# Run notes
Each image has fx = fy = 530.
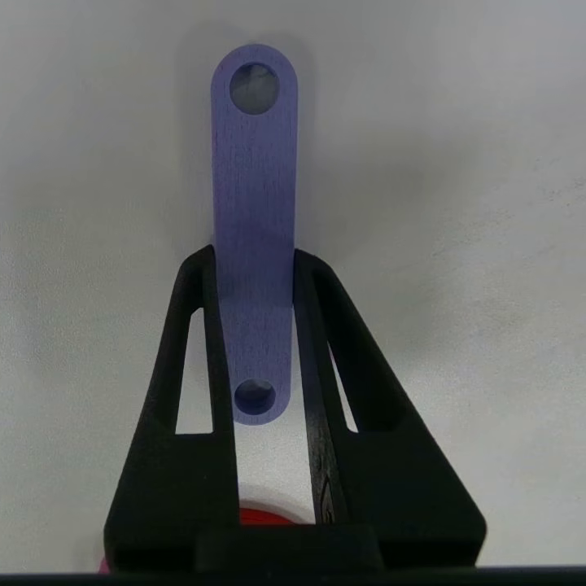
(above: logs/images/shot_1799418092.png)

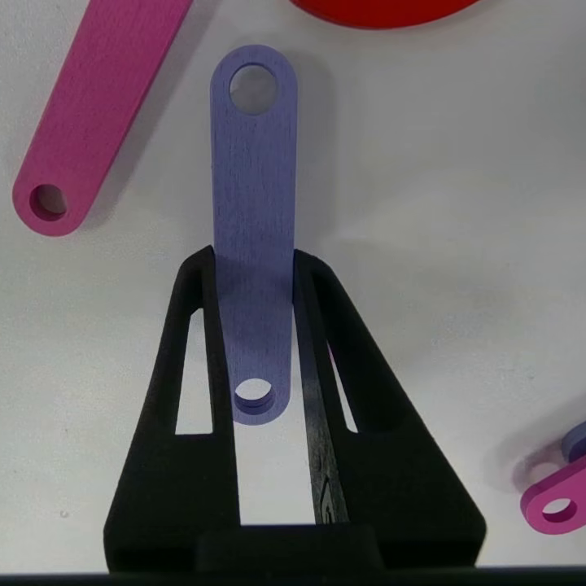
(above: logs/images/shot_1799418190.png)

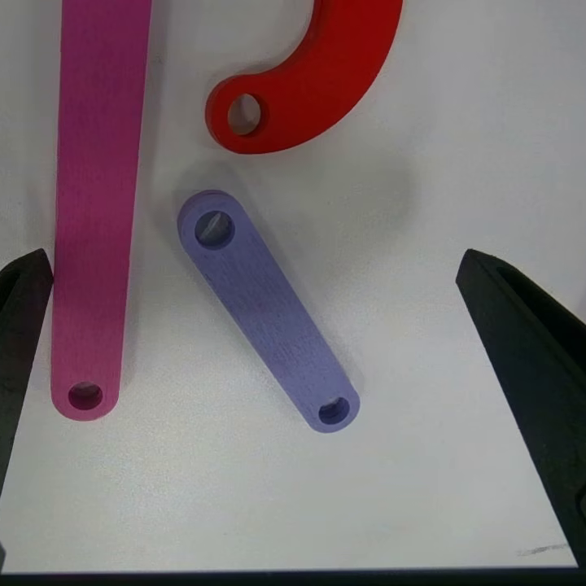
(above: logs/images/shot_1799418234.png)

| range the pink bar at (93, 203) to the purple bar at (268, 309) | 2 inches |
